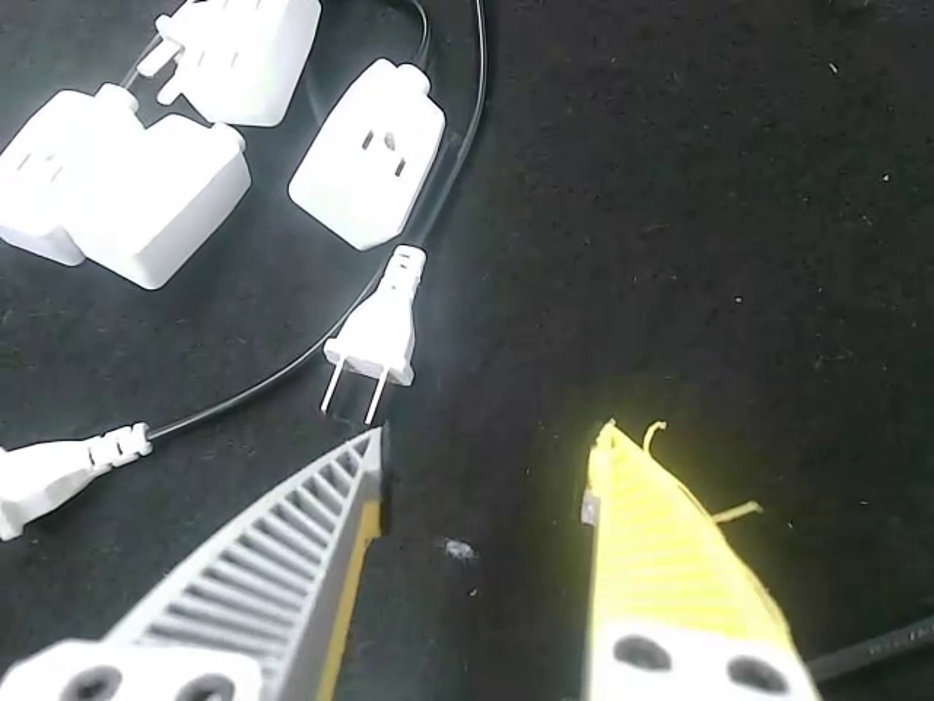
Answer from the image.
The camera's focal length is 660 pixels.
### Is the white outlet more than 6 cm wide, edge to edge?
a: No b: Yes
a: No

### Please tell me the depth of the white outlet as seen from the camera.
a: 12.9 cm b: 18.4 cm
b: 18.4 cm

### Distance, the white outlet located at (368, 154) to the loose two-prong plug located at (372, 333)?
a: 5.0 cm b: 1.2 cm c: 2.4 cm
a: 5.0 cm

